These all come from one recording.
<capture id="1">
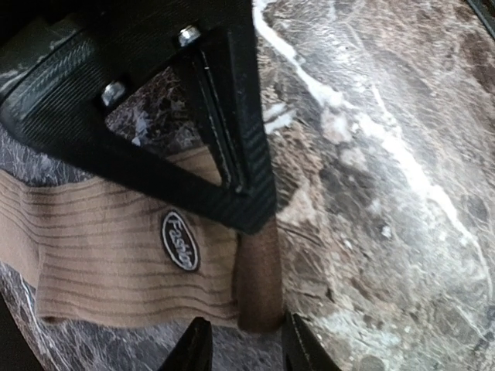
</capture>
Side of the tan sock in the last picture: left.
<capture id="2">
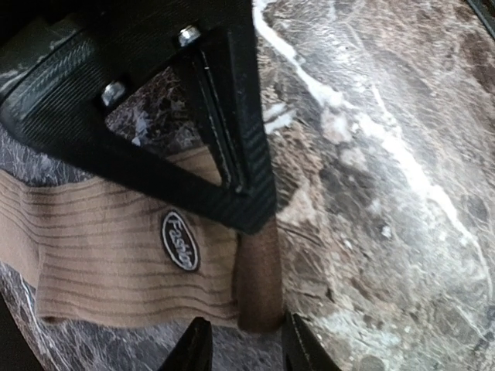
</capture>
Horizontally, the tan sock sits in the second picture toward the left.
